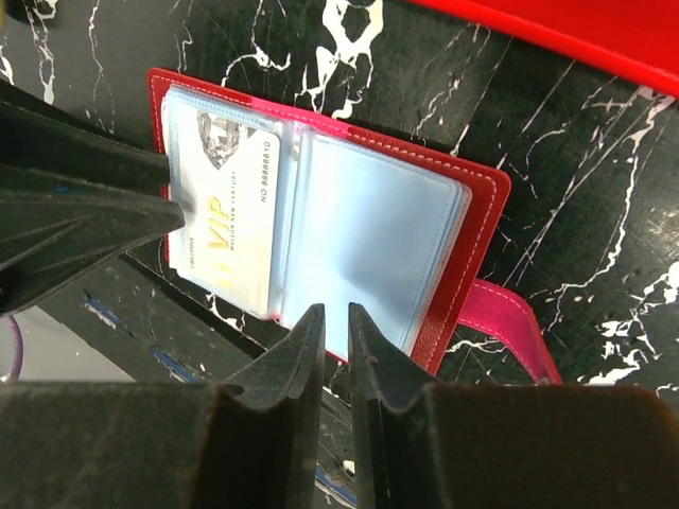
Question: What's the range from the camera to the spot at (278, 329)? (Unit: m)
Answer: 0.224 m

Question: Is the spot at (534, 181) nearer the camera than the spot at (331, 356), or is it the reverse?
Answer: the spot at (534, 181)

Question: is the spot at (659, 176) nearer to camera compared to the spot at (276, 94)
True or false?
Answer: true

